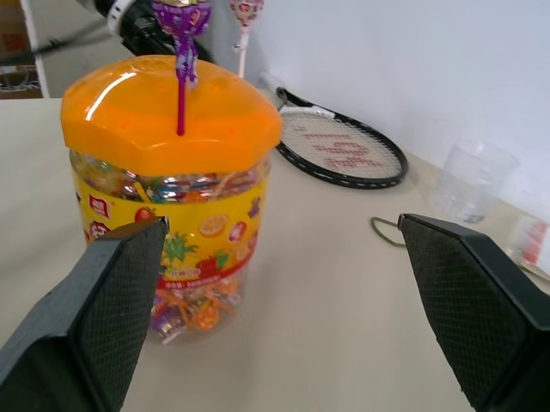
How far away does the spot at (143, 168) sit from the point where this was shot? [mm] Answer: The depth is 198mm.
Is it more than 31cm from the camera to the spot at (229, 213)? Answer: No
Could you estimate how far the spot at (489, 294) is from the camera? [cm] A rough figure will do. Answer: Maybe 6cm.
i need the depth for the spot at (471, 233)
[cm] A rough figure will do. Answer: The depth is 8cm.
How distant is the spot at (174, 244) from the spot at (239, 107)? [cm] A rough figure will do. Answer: They're about 10cm apart.
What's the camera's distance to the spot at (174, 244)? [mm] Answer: Looks like 240mm.
